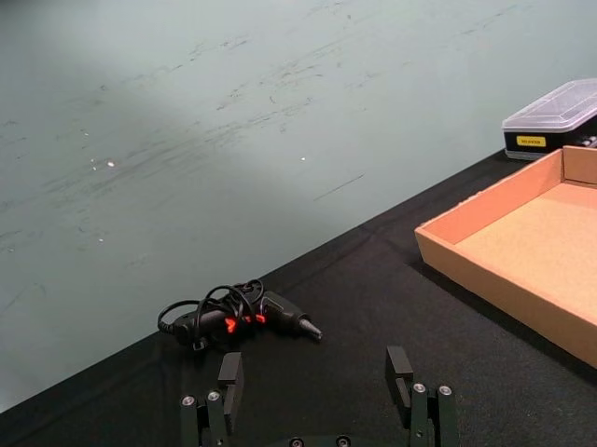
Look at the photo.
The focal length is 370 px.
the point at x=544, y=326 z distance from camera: 9.7 in
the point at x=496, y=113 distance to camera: 32.7 in
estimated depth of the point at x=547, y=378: 8.9 in
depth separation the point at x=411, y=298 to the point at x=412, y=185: 19.2 in
